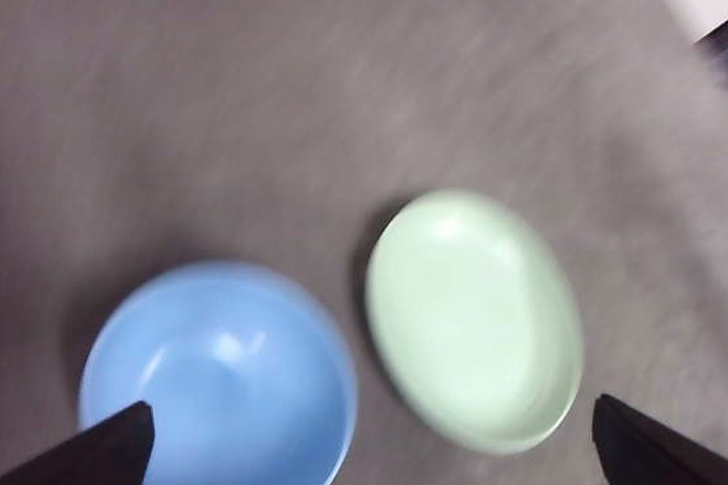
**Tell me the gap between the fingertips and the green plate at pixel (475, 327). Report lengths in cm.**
35.2 cm in a straight line.

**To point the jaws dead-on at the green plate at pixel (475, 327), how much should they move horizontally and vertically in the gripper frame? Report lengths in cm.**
Go 7.7 cm to the right and 13.3 cm down.

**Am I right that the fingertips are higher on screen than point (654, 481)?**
Yes.

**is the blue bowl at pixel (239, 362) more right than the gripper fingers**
No

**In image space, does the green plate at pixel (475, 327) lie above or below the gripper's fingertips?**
The green plate at pixel (475, 327) appears above the gripper's fingertips in the 2D image.

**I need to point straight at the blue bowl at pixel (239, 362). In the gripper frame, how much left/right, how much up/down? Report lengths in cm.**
To center the blue bowl at pixel (239, 362) on the tool axis, the gripper moves 8.3 cm to the left and 10.6 cm down.

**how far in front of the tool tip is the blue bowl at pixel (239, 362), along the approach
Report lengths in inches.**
8.3 in in the pointing direction.

